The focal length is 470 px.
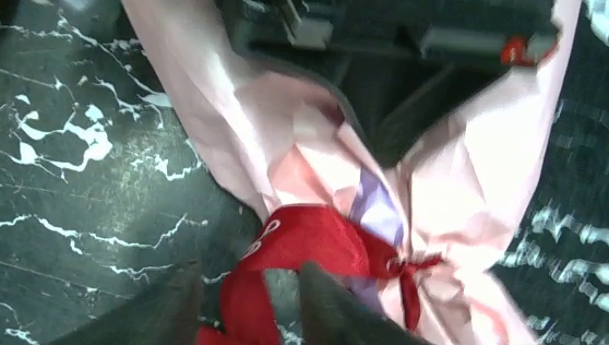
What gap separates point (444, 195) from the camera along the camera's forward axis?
0.20 meters

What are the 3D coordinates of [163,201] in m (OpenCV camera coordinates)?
(-0.065, 0.013, 0.211)

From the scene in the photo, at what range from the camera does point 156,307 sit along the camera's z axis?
9.6 cm

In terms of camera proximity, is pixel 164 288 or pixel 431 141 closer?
pixel 164 288

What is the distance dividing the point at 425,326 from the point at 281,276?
0.07 m

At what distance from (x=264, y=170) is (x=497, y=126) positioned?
0.10 m

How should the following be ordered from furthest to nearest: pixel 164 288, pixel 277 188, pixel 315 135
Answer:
pixel 315 135, pixel 277 188, pixel 164 288

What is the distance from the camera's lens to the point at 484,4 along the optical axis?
0.14 meters

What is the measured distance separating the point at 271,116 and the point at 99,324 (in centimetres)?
11.3

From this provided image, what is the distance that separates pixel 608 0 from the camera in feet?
0.94

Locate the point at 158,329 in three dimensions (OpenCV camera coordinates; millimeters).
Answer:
(-28, 30, 85)

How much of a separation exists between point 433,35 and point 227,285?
12.5 centimetres

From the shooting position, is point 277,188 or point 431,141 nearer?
point 277,188

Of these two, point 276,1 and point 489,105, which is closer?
point 276,1

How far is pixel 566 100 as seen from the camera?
27.6 cm

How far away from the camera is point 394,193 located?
0.673 feet

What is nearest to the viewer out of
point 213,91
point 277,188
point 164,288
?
point 164,288

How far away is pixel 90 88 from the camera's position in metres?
0.21

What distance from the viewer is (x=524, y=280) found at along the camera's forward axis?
0.26 meters

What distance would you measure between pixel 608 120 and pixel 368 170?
16.4 centimetres

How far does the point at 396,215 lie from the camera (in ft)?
0.66

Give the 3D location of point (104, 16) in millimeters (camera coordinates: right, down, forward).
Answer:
(-91, -70, 211)

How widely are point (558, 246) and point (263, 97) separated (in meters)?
0.19
